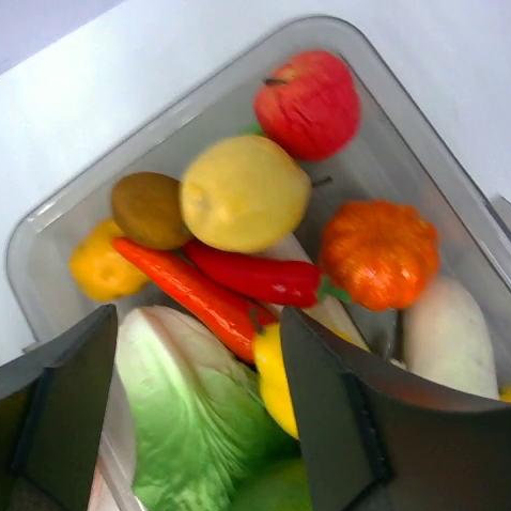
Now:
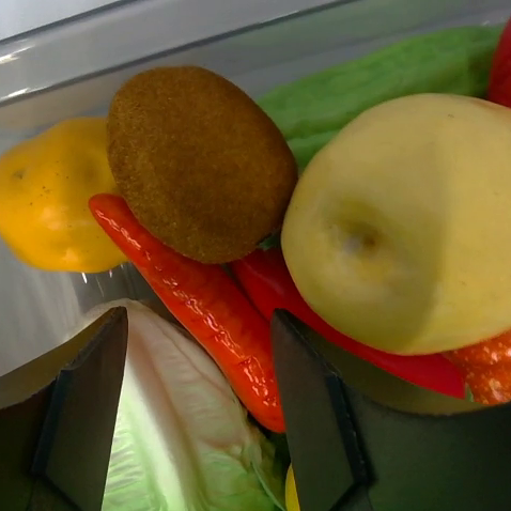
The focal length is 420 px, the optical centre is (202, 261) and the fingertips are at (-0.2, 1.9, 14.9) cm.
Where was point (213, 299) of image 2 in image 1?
[179, 272]
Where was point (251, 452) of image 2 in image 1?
[238, 374]
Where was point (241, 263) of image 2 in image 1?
[187, 249]
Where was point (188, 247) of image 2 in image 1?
[157, 243]
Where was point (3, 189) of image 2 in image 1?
[76, 256]
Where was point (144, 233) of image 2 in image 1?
[139, 248]
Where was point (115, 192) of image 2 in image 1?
[124, 235]
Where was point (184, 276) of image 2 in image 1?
[161, 262]
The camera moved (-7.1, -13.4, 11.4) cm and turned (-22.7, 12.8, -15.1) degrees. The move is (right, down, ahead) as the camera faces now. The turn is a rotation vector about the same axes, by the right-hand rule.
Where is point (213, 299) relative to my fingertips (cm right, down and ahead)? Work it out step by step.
In image 1: (179, 272)
Lens distortion: small
With the camera's turn undone = (179, 272) rotated by (22.7, -12.8, 15.1) degrees = (98, 75)
Shift in y = 75 - 299 = -224 px
Pixels from centre = 75 - 261 = -186 px
Depth = (focal length × move down - pixels from centre × move ahead) / shift = (420 × (-13.4) - (-186) × 11.4) / (-224) = (-5628 - (-2120.4)) / (-224) = -3507.6 / (-224) = 15.7 cm
Right of the camera = (x - centre x) × depth / focal length = (213 - 202) × 15.7 / 420 = 0.4 cm
Down from the camera = (y - centre y) × depth / focal length = (299 - 261) × 15.7 / 420 = 1.4 cm
From the fingertips = (right, down, depth) - fingertips = (0.4, 1.4, 15.7) - (-0.2, 1.9, 14.9) = (0.6, -0.5, 0.8) cm
Between the fingers? maybe
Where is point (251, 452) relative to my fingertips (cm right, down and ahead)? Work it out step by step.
In image 1: (238, 374)
Lens distortion: small
With the camera's turn undone = (238, 374) rotated by (22.7, -12.8, 15.1) degrees = (135, 199)
Shift in y = 199 - 452 = -253 px
Pixels from centre = 199 - 261 = -62 px
Depth = (focal length × move down - pixels from centre × move ahead) / shift = (420 × (-13.4) - (-62) × 11.4) / (-253) = (-5628 - (-706.8)) / (-253) = -4921.2 / (-253) = 19.5 cm
Right of the camera = (x - centre x) × depth / focal length = (251 - 202) × 19.5 / 420 = 2.3 cm
Down from the camera = (y - centre y) × depth / focal length = (452 - 261) × 19.5 / 420 = 8.9 cm
From the fingertips = (right, down, depth) - fingertips = (2.3, 8.9, 19.5) - (-0.2, 1.9, 14.9) = (2.5, 7.0, 4.6) cm
Between the fingers? no
